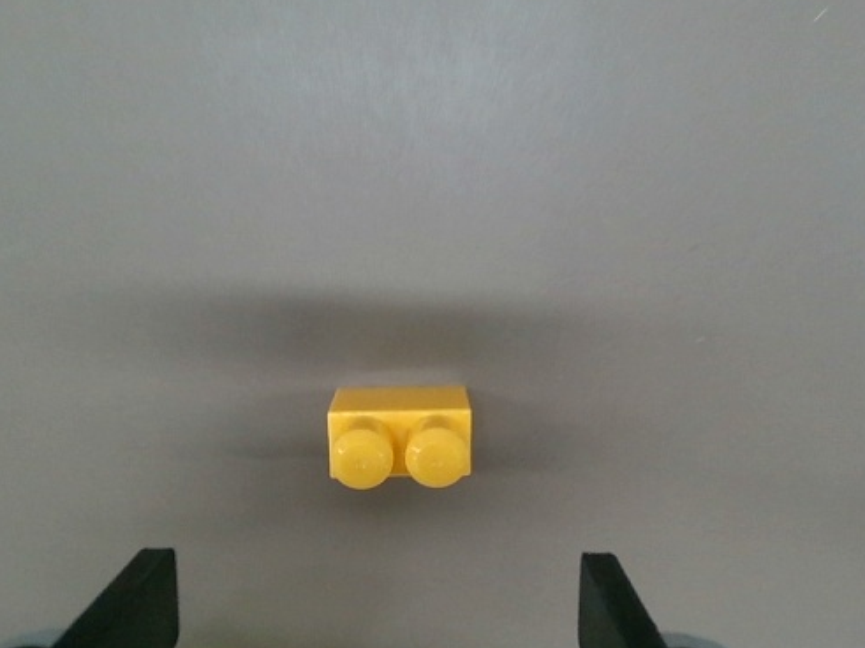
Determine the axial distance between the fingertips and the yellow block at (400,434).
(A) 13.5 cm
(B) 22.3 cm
A
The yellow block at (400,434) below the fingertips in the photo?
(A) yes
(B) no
B
